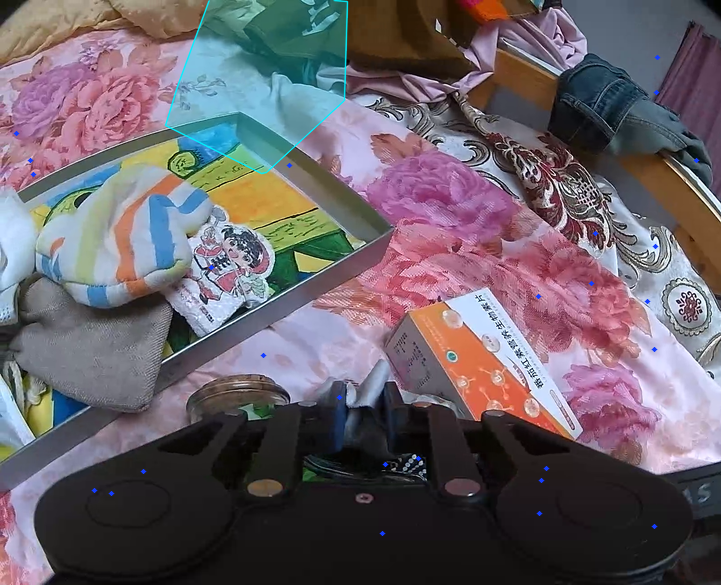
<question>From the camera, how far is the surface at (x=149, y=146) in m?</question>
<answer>0.271</answer>
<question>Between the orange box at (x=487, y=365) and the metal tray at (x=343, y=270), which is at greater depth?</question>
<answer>metal tray</answer>
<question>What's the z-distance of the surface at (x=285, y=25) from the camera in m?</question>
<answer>0.347</answer>
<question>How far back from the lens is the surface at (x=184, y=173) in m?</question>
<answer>0.278</answer>
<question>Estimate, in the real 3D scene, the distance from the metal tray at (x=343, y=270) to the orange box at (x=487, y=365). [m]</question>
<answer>0.112</answer>
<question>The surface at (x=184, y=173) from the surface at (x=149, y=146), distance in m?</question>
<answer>0.063</answer>
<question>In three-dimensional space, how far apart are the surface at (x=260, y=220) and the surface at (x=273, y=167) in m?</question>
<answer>0.086</answer>
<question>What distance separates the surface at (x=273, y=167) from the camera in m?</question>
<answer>0.313</answer>
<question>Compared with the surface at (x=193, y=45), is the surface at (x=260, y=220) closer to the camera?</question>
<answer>Yes.</answer>
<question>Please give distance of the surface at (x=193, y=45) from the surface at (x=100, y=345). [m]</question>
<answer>0.483</answer>
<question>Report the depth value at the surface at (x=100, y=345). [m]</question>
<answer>0.126</answer>
